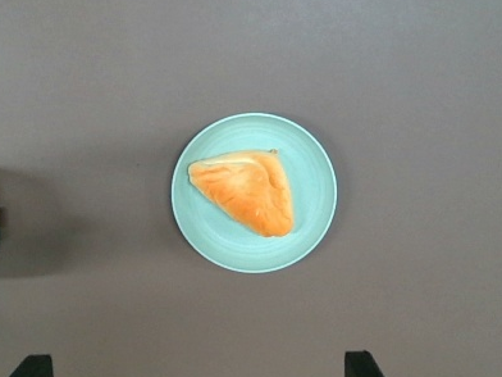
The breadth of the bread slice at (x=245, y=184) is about 92 mm.
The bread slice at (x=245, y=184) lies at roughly 574 mm from the camera.
